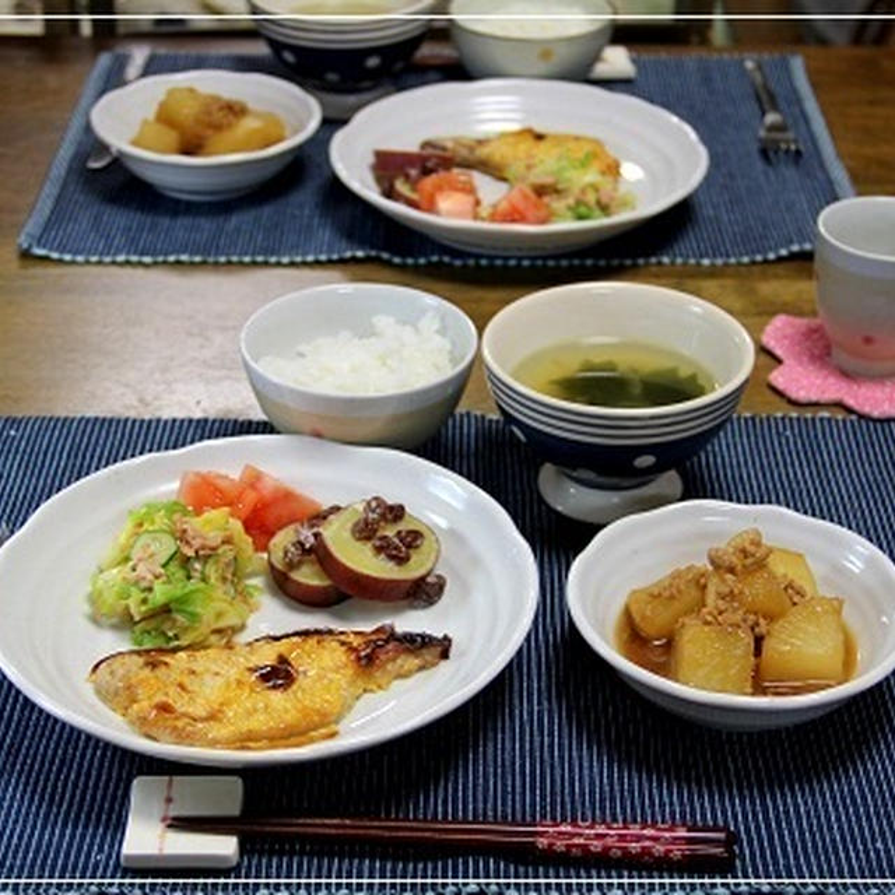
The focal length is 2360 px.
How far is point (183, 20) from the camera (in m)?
1.623
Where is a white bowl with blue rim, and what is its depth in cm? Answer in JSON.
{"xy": [616, 435], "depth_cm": 103.9}
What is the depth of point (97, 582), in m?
1.006
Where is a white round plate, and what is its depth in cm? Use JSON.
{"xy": [518, 106], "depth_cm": 146.4}
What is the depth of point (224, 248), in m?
1.313
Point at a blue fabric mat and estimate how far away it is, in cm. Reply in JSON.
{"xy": [355, 228], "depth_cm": 133.7}
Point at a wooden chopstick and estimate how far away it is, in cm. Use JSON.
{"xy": [499, 834], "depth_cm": 91.3}
